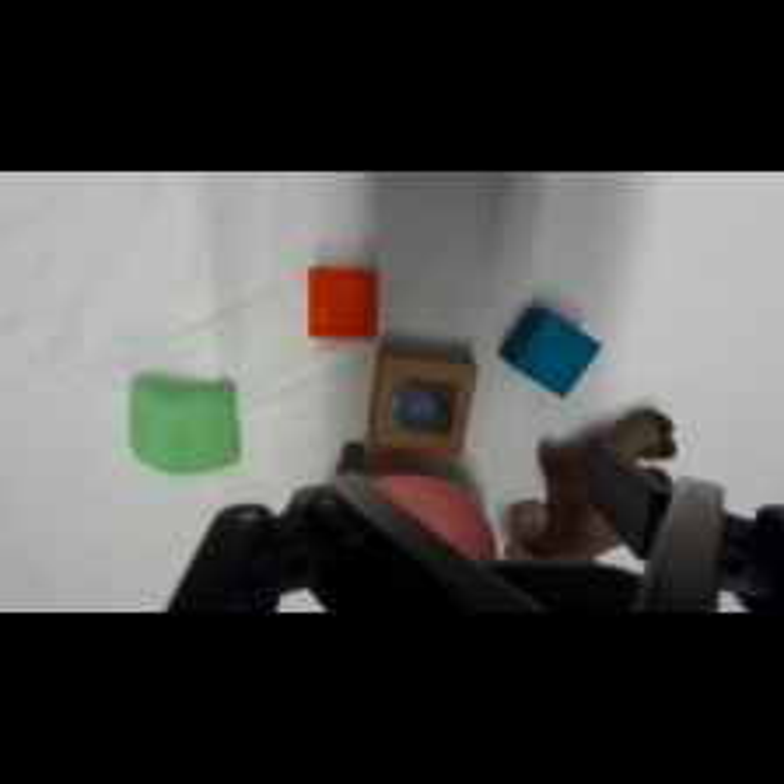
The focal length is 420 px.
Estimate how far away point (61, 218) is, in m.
0.367
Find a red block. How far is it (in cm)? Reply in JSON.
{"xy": [344, 302], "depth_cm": 34.5}
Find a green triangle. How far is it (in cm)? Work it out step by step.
Location: (183, 421)
Edge pixels: (185, 379), (185, 474)
Size in the image = 474 - 379 = 95 px
True size: about 8.8 cm
Depth = focal length * true size / size in the image = 420 * 8.8 / 95 = 38.9 cm
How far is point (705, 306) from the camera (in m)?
0.402
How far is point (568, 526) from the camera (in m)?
0.413
